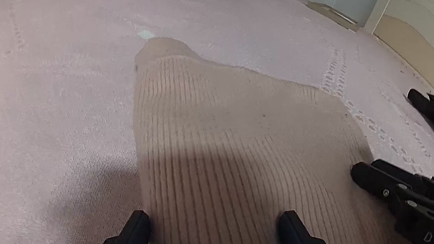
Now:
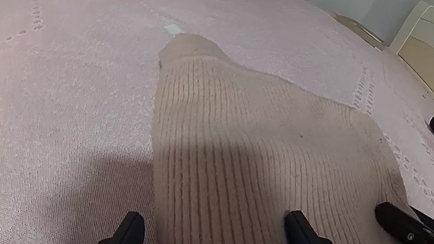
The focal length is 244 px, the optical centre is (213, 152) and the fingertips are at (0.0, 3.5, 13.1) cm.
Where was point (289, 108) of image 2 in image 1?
[255, 94]
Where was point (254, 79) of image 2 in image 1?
[221, 71]
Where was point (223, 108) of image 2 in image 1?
[192, 96]
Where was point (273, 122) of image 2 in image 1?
[239, 106]
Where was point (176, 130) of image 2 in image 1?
[152, 121]
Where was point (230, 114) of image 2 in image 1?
[198, 101]
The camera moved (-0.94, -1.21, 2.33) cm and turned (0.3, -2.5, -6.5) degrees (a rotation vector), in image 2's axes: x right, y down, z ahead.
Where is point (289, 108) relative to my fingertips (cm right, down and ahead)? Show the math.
Same point in image 1: (255, 94)
Lens distortion: too large to triangulate
Depth by eye ~ 19.5 cm
Right of the camera ~ 6.4 cm
Down from the camera ~ -3.7 cm
From the fingertips = (right, down, depth) - fingertips = (6.4, -3.7, 19.5) - (0.0, 3.5, 13.1) = (6.4, -7.2, 6.4) cm
Between the fingers? no
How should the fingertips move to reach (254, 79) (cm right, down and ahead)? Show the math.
Same point in image 1: (221, 71)
Lens distortion: too large to triangulate
Depth by eye ~ 20.6 cm
Right of the camera ~ 3.6 cm
Down from the camera ~ -6.5 cm
From the fingertips = (right, down, depth) - fingertips = (3.6, -6.5, 20.6) - (0.0, 3.5, 13.1) = (3.6, -10.0, 7.5) cm
Between the fingers? no
